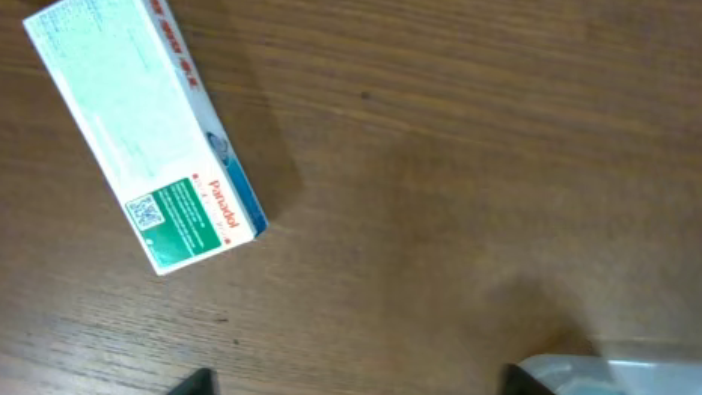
Which of point (396, 376) and point (104, 163) is the camera farther from?
=> point (396, 376)
Which of point (508, 11) and point (56, 91) is the camera farther from?
=> point (56, 91)
I want to know how far point (491, 100) is from the camera. (Unit: centimeters) Round it. Number only.
=> 22
Is point (433, 95) more distant from the camera than 36 cm? Reply YES or NO.
=> NO
I'd like the distance from the camera to point (32, 5). (Unit: centimeters) Round it. Number only.
=> 23
how far apart point (56, 91) and point (32, 5)
(Unit: centimeters) Round it. Number only.
=> 4
